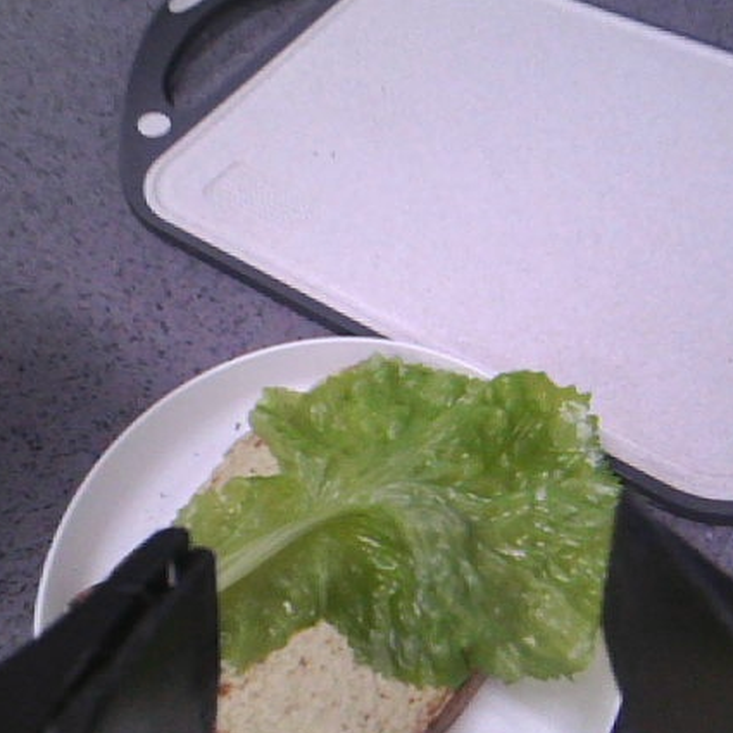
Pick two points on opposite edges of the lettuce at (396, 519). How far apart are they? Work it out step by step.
Actual span: about 10.3 cm
Edges: (383, 672), (410, 364)
Span in the image = sqrt((410 - 383)^2 + (672 - 364)^2) = 309 px
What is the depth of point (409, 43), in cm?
45.3
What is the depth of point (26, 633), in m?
0.28
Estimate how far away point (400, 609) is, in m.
0.24
